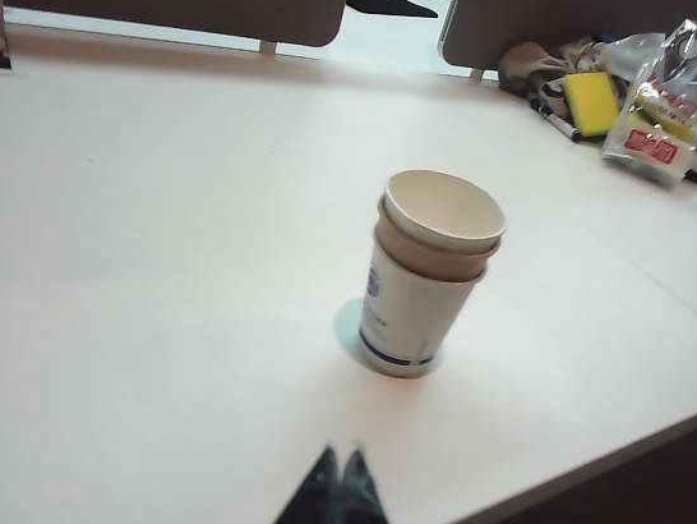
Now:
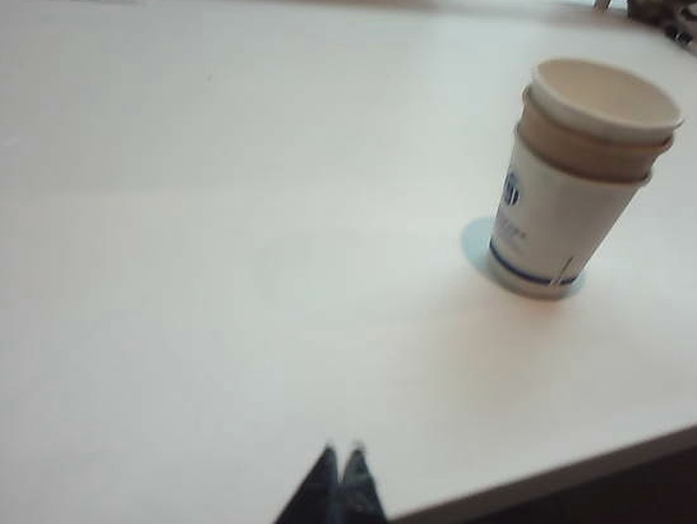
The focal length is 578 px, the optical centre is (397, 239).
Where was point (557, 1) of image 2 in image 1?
[436, 73]
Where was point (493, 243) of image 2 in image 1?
[361, 327]
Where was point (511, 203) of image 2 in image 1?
[373, 295]
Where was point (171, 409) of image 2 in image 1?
[40, 520]
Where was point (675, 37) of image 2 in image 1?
[539, 110]
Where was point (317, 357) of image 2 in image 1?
[187, 454]
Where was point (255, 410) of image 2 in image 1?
[124, 514]
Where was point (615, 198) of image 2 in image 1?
[456, 294]
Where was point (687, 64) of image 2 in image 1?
[548, 135]
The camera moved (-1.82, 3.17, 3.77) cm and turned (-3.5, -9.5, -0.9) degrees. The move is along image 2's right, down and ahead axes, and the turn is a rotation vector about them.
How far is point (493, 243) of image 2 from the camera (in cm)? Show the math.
Same point in image 1: (361, 327)
Lens distortion: small
Without the rotation = (361, 327) rotated by (3.5, 9.5, 0.9) degrees = (456, 291)
Parallax in y = 291 - 243 = 48 px
Pixels from centre = 291 - 239 = 52 px
Depth = (focal length × move down - pixels from centre × move ahead) / parallax = (578 × 3.17 - 52 × 3.77) / 48 = (1832.26 - 196.04) / 48 = 1636.22 / 48 = 34.1 cm
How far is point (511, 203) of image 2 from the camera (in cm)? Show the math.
Same point in image 1: (373, 295)
Lens distortion: small
Without the rotation = (373, 295) rotated by (3.5, 9.5, 0.9) degrees = (469, 260)
Parallax in y = 260 - 203 = 57 px
Pixels from centre = 260 - 239 = 21 px
Depth = (focal length × move down - pixels from centre × move ahead) / parallax = (578 × 3.17 - 21 × 3.77) / 57 = (1832.26 - 79.17) / 57 = 1753.09 / 57 = 30.8 cm
